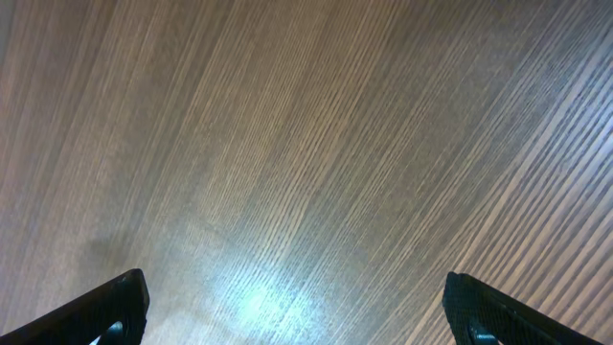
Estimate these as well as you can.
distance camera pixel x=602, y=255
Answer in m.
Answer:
0.205 m
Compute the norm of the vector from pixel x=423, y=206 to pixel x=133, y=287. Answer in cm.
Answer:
20.2 cm
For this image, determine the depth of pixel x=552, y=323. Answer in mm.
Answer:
62 mm
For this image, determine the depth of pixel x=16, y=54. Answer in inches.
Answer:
13.2 in
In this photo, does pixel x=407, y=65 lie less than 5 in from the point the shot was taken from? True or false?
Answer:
false
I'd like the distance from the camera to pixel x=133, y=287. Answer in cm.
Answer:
8.6 cm
